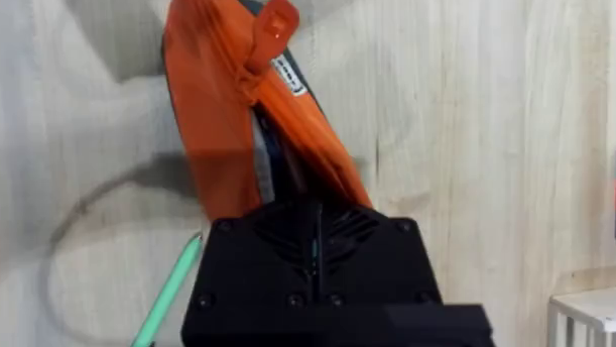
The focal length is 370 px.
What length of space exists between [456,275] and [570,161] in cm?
15.0

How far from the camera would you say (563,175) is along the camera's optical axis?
33.3 centimetres

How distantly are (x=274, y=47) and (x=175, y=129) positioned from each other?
4.44 inches

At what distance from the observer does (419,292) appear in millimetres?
124

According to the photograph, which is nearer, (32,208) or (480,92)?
(32,208)

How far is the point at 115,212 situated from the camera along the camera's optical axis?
25.2cm

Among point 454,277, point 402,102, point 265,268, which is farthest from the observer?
point 454,277

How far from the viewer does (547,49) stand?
0.317 meters

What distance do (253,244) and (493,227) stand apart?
251 mm

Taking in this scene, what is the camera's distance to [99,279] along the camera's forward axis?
0.833ft

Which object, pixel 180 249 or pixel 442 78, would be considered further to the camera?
pixel 442 78

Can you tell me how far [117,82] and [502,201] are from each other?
31.8 cm

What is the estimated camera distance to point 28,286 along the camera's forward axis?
0.245 m

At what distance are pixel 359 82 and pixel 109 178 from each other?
191 mm

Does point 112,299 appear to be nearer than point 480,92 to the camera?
Yes

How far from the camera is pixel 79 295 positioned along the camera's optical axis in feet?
0.827

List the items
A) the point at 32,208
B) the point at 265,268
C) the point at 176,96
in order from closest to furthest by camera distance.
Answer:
1. the point at 265,268
2. the point at 176,96
3. the point at 32,208

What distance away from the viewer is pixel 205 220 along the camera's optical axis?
0.874 feet

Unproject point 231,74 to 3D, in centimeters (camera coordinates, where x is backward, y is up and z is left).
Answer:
(-18.3, 4.9, 3.8)

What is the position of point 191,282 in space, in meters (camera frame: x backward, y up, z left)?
(-0.267, -0.079, 0.084)

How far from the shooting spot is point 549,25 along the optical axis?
0.315 metres

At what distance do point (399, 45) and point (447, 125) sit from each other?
0.248 ft

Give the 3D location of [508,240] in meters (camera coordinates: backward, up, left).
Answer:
(-0.327, -0.060, -0.179)
